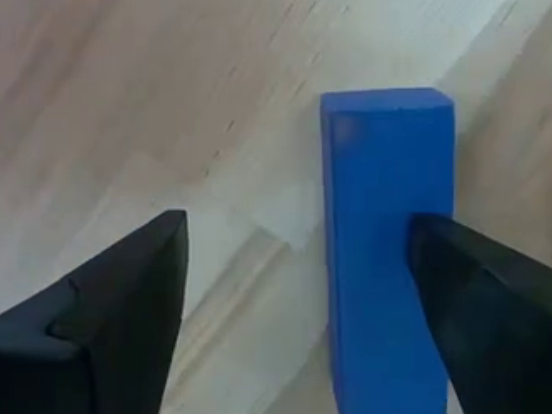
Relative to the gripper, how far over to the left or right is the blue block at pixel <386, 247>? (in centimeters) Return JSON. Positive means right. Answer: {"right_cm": 1.5}
